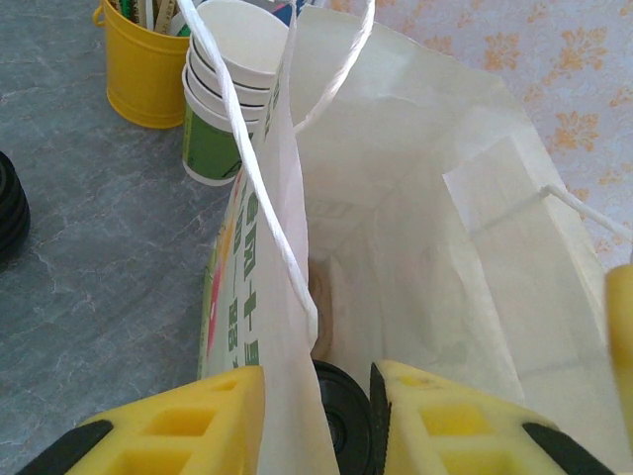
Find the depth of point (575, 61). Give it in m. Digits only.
0.46
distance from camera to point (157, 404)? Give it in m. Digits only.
0.07
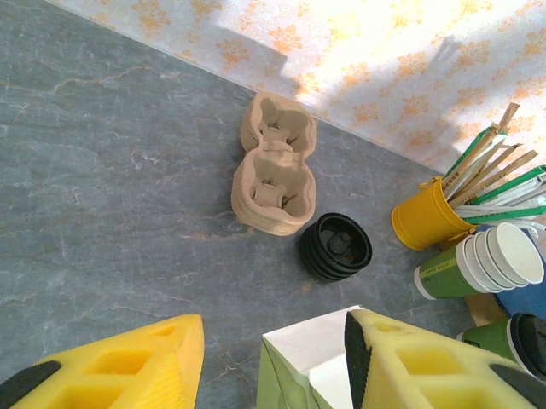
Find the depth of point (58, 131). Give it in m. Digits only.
0.42
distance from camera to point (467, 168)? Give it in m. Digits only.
0.51
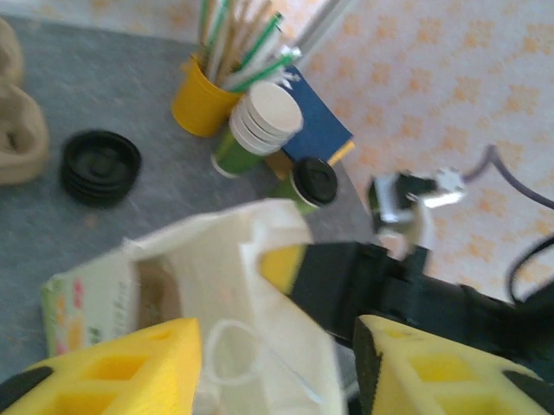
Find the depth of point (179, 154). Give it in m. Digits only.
0.56
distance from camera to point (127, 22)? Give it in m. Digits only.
0.61
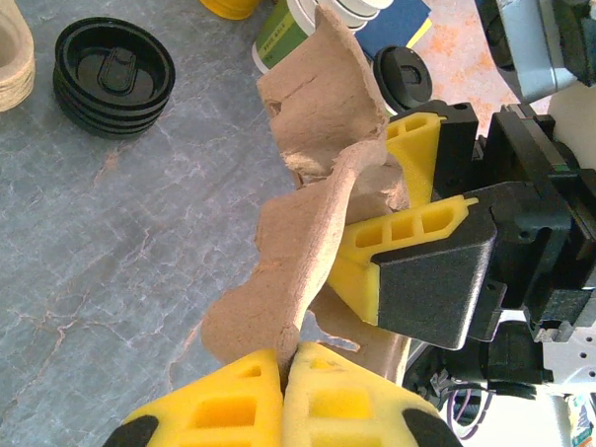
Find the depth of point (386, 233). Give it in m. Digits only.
0.14
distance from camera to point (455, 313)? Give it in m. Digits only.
0.14
